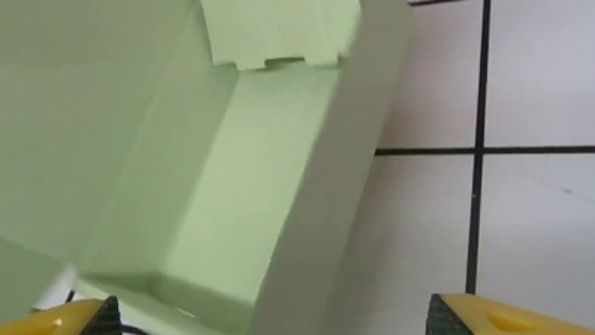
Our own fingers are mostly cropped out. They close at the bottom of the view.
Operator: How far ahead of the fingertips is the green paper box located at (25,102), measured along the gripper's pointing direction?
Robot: 0.140m
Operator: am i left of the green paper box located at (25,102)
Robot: No
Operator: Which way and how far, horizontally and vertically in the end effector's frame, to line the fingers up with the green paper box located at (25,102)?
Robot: Left by 0.095m; down by 0.027m
